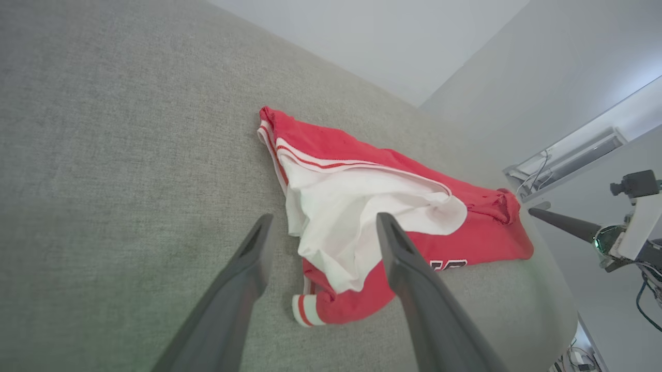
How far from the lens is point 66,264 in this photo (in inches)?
4.22

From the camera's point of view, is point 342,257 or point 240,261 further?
point 342,257

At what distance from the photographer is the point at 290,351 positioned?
141 millimetres

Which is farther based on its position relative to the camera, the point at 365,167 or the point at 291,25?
the point at 291,25

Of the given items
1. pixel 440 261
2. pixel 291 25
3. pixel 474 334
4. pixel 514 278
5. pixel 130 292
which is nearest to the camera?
pixel 474 334

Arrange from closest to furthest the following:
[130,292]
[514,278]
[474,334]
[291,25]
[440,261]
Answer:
[474,334] → [130,292] → [440,261] → [514,278] → [291,25]

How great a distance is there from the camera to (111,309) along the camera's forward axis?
10.9 centimetres

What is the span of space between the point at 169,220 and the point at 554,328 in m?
0.48

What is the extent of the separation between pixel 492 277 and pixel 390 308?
0.18 m

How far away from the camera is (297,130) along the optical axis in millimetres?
194

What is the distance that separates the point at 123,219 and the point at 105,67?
11.6cm

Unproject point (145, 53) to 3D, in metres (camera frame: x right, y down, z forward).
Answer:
(-0.144, -0.096, 0.194)

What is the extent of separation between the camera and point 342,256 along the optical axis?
14.2 cm

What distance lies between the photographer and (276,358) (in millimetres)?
136

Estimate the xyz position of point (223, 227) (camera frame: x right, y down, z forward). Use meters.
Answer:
(-0.063, 0.031, 0.152)

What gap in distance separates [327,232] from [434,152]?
0.28m

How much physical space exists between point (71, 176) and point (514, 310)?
42.4 cm

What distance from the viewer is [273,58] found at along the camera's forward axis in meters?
0.29

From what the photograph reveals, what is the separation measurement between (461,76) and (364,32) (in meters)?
0.35

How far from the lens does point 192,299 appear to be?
0.13 meters

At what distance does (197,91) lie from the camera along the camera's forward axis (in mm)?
198

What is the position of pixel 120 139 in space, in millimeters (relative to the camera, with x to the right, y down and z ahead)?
(-124, -21, 147)

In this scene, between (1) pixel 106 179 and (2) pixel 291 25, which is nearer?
(1) pixel 106 179
